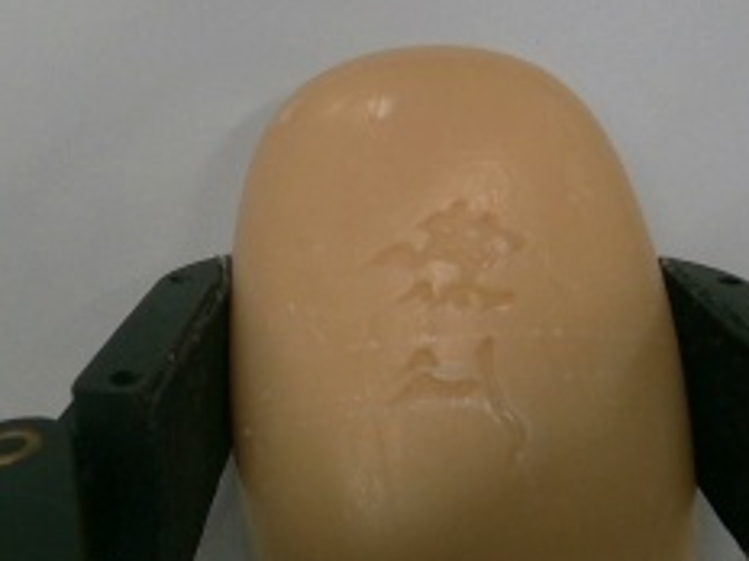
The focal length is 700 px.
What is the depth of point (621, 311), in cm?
8.0
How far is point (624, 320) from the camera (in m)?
0.080
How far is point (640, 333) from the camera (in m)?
0.080
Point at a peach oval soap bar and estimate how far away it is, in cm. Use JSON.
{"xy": [463, 433], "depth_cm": 7.1}
